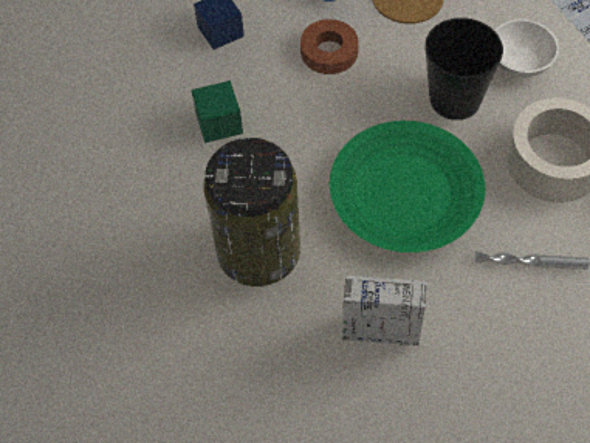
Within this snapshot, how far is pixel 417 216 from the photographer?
1.073m

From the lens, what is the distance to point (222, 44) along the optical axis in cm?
120.0

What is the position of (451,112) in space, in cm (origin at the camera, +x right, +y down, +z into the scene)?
(17.5, -12.2, 112.4)

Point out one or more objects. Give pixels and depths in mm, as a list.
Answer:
- cube (219, 20): 1169 mm

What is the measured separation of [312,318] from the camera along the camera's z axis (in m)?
1.022

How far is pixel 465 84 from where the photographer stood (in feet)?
3.492

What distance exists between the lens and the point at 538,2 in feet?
4.020

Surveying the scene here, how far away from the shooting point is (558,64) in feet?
3.857

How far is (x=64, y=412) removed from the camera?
0.982 meters

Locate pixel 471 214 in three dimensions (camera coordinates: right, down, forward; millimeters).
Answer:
(185, -7, 1055)

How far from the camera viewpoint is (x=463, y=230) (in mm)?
1043
